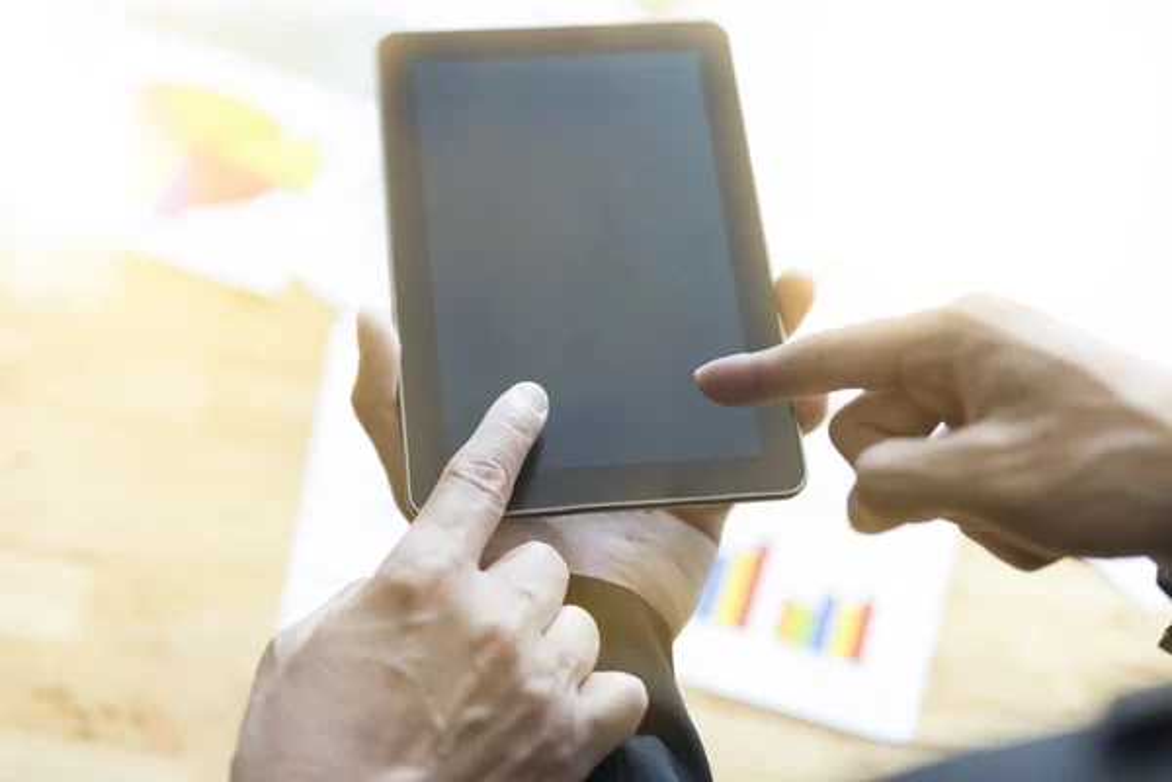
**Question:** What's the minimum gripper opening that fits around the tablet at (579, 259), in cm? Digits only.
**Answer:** 14

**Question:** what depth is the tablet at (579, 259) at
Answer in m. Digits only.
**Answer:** 0.58

